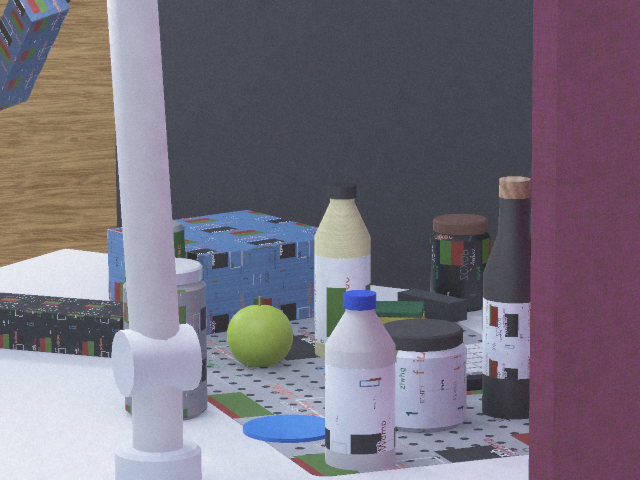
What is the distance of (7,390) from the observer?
2942 mm

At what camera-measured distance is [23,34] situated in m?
2.854

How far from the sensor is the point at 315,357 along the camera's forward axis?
307.6cm

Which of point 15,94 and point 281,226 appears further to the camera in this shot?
point 281,226

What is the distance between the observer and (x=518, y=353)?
9.207ft

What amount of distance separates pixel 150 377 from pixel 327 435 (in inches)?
7.74

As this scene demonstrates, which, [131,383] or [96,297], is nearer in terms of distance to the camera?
[131,383]

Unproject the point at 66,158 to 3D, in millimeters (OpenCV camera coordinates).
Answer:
(-460, -148, 5285)

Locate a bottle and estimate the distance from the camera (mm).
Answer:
[508,307], 2798 mm

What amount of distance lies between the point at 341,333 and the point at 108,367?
47.1cm

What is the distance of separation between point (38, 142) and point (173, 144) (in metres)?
1.595

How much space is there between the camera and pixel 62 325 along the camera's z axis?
10.138 feet

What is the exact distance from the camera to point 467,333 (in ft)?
10.444

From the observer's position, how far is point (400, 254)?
140.18 inches

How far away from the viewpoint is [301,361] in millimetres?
3058

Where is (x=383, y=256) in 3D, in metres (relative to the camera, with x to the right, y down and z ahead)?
(0.078, 0.020, 3.574)

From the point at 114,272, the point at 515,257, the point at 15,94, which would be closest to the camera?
the point at 515,257

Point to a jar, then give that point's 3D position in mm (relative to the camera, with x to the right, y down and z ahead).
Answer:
(460, 257), at (158, 20, 3270)

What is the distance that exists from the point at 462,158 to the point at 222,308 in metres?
0.447
